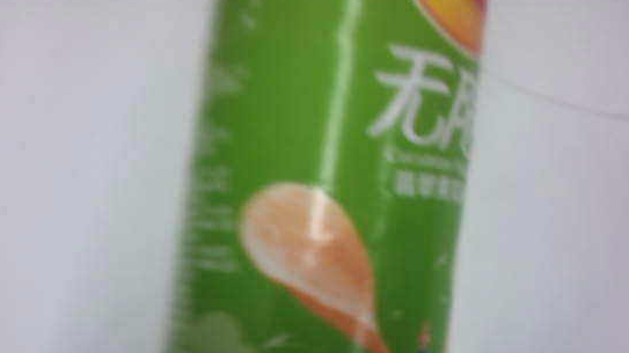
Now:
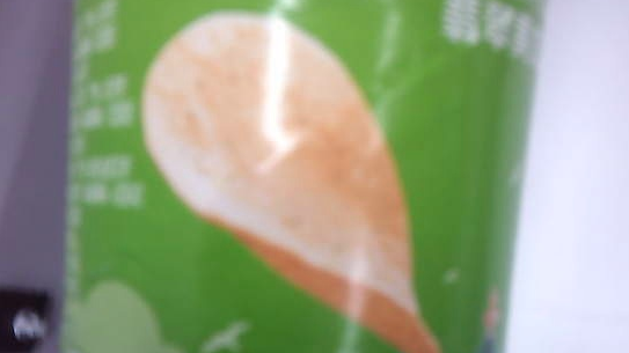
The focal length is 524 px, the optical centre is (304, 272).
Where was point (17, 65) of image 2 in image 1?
out of view
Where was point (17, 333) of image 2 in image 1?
out of view
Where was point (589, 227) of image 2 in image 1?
[613, 12]
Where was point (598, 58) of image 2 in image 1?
out of view
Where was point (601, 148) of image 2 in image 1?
out of view
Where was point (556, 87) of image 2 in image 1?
out of view
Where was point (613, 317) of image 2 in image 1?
out of view
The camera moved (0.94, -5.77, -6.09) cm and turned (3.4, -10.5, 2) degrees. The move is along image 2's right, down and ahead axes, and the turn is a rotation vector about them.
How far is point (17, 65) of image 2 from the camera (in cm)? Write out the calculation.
Same point in image 1: out of view, so can't triangulate
Depth ≈ 60.2 cm
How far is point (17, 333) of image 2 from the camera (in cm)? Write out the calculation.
Same point in image 1: out of view, so can't triangulate
Depth ≈ 66.9 cm
